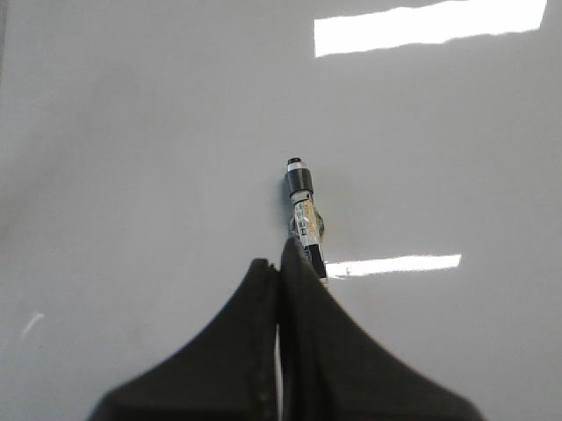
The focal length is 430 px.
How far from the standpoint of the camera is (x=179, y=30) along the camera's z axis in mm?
453

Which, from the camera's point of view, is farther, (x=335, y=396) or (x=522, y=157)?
(x=522, y=157)

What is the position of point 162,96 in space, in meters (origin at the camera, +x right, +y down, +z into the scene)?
(-0.119, -0.095, 0.432)

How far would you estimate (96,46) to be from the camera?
1.485 ft

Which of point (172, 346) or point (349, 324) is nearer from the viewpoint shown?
point (349, 324)

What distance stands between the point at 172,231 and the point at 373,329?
0.640 ft

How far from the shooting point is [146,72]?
1.446 ft

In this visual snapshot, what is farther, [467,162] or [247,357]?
[467,162]

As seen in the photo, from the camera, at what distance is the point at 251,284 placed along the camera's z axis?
10.5cm

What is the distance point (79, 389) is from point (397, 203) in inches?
12.32

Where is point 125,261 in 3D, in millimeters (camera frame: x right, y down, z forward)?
(-140, 63, 386)

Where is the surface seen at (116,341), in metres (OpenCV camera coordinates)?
(-0.140, 0.128, 0.367)

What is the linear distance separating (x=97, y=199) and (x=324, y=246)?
0.215m

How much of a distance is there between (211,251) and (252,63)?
193 millimetres

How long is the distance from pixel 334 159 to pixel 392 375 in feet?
1.127

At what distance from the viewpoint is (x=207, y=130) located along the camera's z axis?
419 millimetres

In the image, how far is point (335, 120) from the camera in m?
0.415

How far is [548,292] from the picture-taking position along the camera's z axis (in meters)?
0.366

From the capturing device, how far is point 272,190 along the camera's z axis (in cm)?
39.9

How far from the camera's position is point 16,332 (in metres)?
0.373

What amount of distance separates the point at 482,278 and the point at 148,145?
326 millimetres

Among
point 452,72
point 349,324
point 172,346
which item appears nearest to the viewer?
point 349,324

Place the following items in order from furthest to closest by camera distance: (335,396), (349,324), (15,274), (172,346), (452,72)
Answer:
1. (452,72)
2. (15,274)
3. (172,346)
4. (349,324)
5. (335,396)
